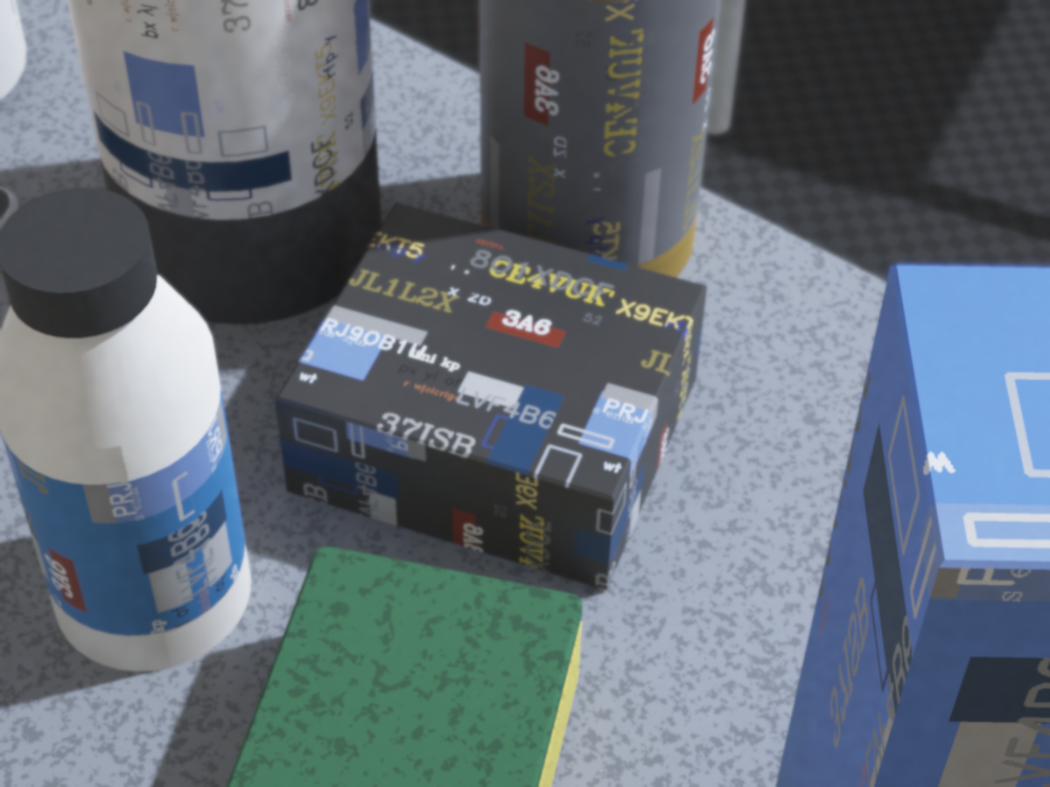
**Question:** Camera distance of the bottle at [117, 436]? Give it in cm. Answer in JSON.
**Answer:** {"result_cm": 39.2}

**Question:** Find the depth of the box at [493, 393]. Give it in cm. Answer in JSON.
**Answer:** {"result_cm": 46.4}

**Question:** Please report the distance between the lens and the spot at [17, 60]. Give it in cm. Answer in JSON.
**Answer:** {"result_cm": 58.5}

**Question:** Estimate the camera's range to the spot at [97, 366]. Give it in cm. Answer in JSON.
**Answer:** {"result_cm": 38.5}

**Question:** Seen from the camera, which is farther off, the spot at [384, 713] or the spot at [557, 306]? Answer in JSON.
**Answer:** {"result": "spot at [557, 306]"}

